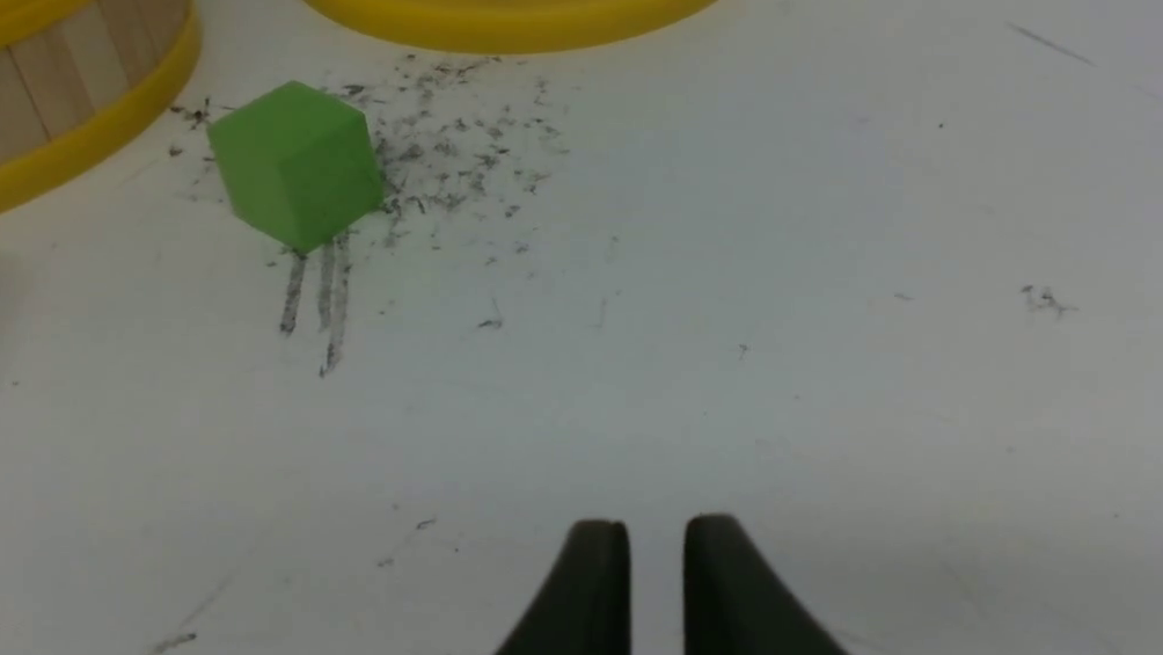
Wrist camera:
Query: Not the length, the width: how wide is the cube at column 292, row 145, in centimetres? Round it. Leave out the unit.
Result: 5
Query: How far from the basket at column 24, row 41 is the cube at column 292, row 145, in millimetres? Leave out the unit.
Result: 96
